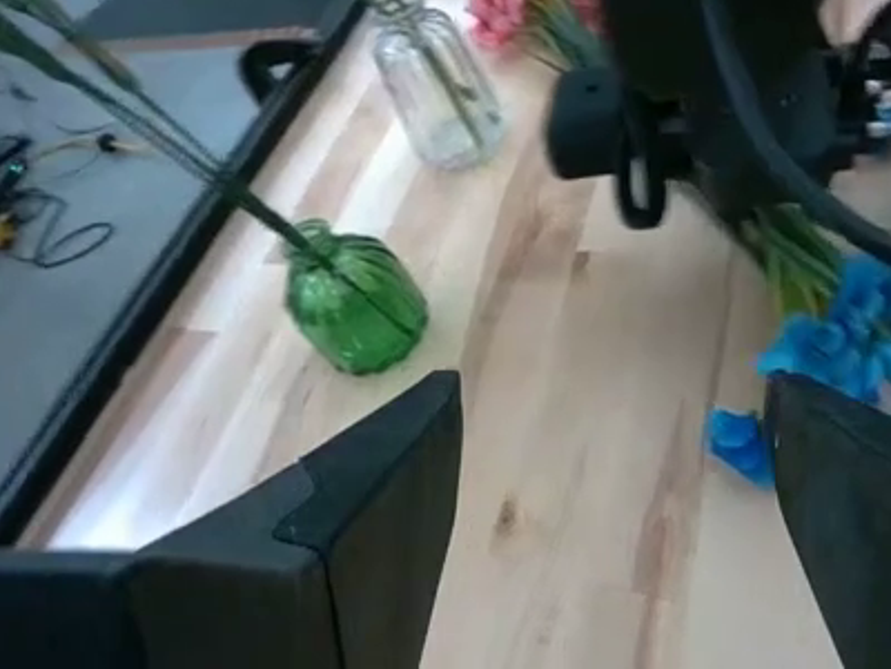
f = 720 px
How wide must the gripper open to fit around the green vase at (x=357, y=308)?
around 75 millimeters
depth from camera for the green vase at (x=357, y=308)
around 369 millimeters
